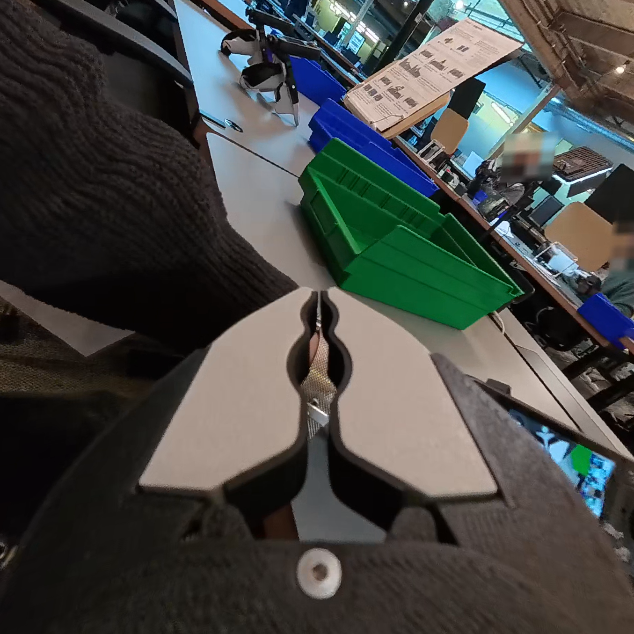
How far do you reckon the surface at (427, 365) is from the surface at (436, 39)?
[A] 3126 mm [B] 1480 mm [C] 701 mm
B
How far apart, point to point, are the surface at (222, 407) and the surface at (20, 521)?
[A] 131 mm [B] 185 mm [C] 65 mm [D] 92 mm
B
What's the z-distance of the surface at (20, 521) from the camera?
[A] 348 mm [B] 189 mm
B
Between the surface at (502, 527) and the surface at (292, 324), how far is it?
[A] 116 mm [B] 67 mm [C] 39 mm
B
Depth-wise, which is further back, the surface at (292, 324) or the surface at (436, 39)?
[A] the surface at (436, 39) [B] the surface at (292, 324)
A
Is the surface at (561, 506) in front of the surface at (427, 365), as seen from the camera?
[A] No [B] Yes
B
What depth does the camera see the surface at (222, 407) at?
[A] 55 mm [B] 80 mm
B
